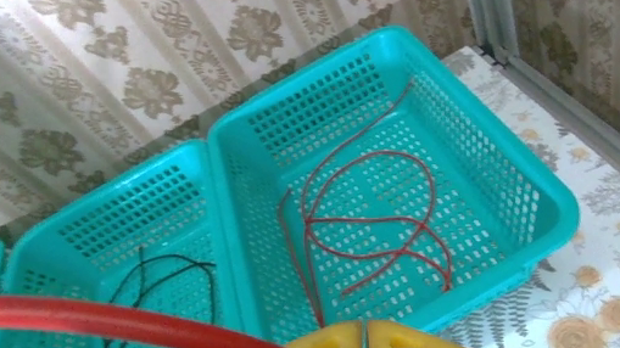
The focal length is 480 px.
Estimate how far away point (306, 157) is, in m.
0.612
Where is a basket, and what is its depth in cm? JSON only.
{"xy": [504, 213], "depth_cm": 43.9}
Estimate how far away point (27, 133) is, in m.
0.539
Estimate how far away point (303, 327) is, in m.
0.423
